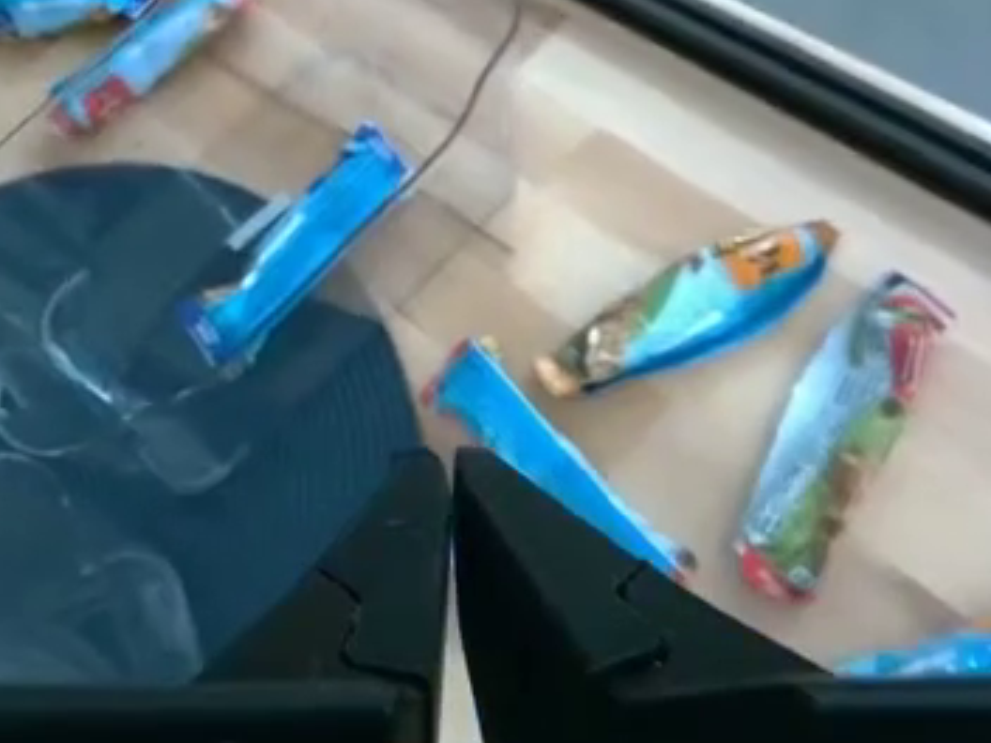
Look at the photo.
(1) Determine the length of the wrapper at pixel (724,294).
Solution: 0.127 metres
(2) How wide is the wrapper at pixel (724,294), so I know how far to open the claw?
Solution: 0.038 metres
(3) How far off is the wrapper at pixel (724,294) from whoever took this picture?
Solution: 0.369 metres
